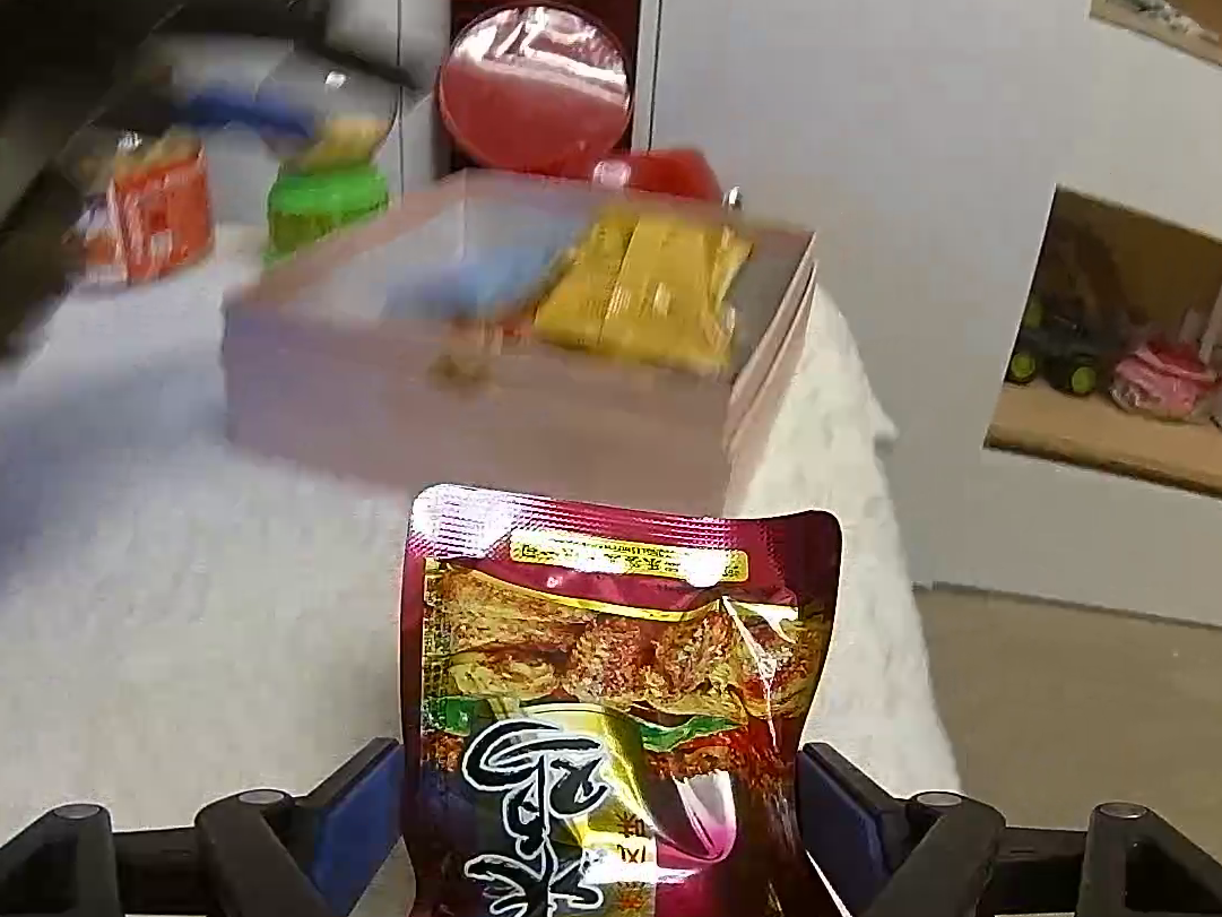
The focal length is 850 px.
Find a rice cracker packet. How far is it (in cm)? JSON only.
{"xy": [607, 674], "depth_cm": 13.4}
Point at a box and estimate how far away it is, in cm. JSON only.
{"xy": [337, 388], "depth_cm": 28.9}
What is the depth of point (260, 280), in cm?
30.4
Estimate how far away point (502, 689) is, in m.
0.133
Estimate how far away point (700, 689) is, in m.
0.134
